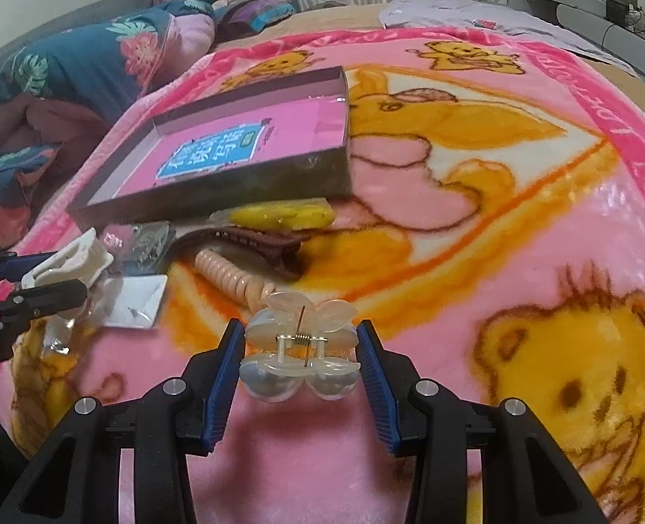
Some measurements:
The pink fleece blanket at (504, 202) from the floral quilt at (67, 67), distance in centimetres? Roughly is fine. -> 71 cm
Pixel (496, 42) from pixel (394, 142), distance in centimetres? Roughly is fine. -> 52 cm
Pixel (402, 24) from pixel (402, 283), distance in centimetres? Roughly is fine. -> 73 cm
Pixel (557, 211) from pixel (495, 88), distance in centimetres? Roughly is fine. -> 24 cm
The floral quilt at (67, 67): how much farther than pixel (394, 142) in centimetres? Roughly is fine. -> 8 cm
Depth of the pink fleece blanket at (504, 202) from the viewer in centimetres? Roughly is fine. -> 19 cm
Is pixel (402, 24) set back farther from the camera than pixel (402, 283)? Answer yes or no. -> yes
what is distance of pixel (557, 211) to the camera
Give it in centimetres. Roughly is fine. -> 18 cm
